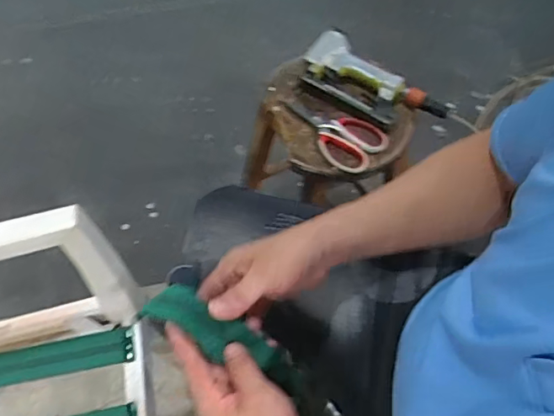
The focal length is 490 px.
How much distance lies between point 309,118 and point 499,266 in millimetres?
513

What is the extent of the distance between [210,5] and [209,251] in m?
1.17

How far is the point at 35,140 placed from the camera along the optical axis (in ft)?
4.07

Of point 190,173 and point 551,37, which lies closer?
point 190,173

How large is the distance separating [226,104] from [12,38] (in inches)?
25.51

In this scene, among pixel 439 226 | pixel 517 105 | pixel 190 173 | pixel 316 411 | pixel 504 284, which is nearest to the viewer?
pixel 504 284

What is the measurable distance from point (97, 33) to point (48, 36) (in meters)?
0.14

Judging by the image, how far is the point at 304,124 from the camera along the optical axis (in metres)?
0.80

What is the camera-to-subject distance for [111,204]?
132.8 cm

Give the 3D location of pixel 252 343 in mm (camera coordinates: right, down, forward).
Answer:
(-25, 133, 480)

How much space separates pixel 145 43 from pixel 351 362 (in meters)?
1.28

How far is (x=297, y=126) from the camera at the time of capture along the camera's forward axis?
79.6cm

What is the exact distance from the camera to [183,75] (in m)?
1.54

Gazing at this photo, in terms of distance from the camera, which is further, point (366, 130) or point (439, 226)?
point (366, 130)

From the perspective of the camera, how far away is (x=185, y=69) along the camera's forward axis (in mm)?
1537

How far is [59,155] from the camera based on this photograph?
1255 mm

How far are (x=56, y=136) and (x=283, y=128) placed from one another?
0.73m

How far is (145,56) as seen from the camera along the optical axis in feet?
4.99

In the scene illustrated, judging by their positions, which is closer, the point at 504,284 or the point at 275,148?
the point at 504,284

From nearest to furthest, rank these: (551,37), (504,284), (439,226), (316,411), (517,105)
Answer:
1. (504,284)
2. (517,105)
3. (439,226)
4. (316,411)
5. (551,37)

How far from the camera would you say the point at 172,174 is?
1.31 meters

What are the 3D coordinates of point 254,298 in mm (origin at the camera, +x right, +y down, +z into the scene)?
(-21, 85, 456)

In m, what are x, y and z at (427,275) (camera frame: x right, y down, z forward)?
(0.165, 0.075, 0.535)
